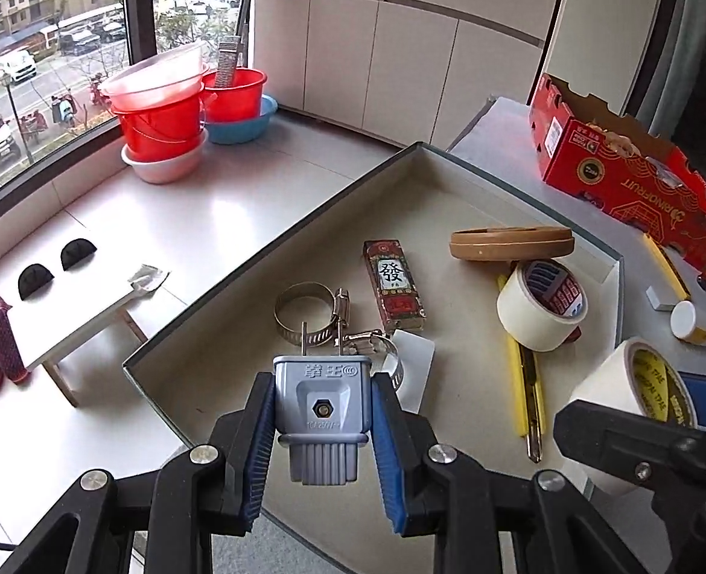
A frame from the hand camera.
Operator: What's the depth of the shallow grey-rimmed tray seen at column 271, row 248 in this frame in mm? No need to be exact.
Robot: Estimated at 196mm.
Operator: between the grey plastic electrical plug seen at column 322, row 408 and the point at column 223, row 58 which is further from camera
Robot: Probably the point at column 223, row 58.
Operator: For the log: distance between the grey plastic electrical plug seen at column 322, row 408 and the shallow grey-rimmed tray seen at column 271, row 248 in mm? No need to be exact.
Robot: approx 111mm
